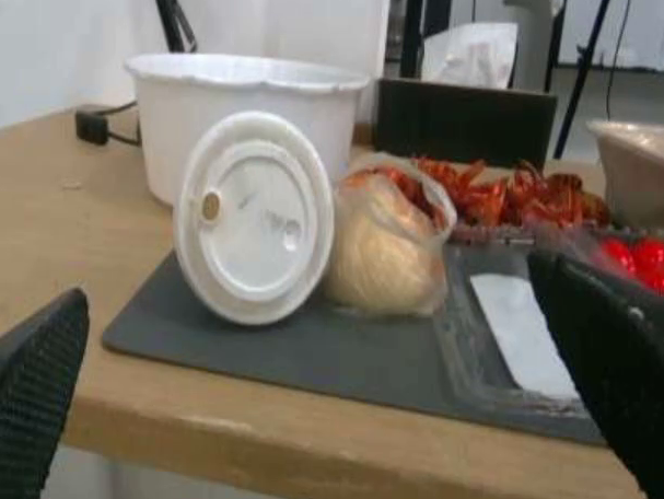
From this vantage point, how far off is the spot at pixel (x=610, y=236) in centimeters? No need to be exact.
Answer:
42 cm
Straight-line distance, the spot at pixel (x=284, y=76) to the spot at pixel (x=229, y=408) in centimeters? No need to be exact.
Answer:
40 cm
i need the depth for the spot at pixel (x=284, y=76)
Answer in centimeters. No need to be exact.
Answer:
59 cm
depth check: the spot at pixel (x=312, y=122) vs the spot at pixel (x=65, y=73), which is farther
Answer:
the spot at pixel (x=65, y=73)
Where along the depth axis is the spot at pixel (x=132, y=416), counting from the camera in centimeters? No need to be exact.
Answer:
23 cm
